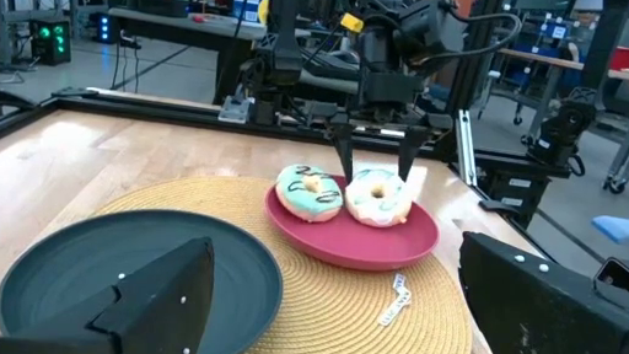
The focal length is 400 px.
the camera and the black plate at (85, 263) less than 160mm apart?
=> Nope.
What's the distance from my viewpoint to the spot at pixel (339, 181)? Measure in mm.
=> 537
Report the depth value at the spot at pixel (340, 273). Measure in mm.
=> 391
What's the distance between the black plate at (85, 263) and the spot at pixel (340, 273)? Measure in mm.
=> 227
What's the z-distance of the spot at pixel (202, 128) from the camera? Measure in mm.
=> 728
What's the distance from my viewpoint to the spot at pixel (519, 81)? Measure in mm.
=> 4296
